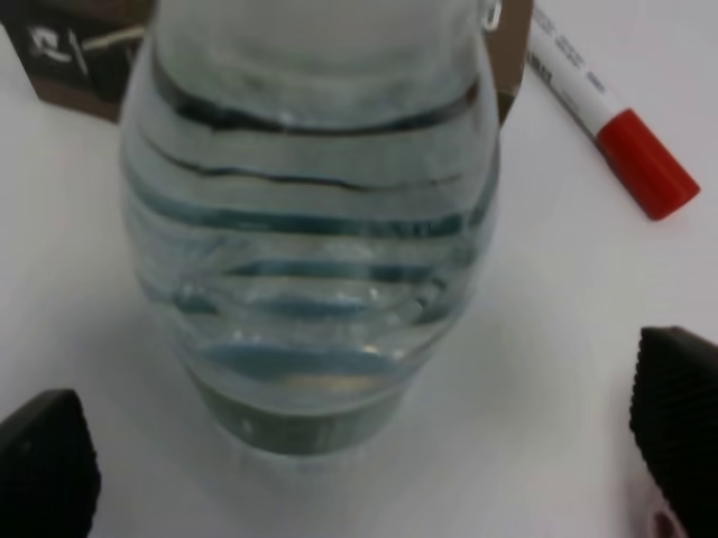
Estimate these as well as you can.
Check whether the distance from the camera to the surface at [661, 517] exceeds 11 cm. Write 1 for yes and 0 for no.
=> 1
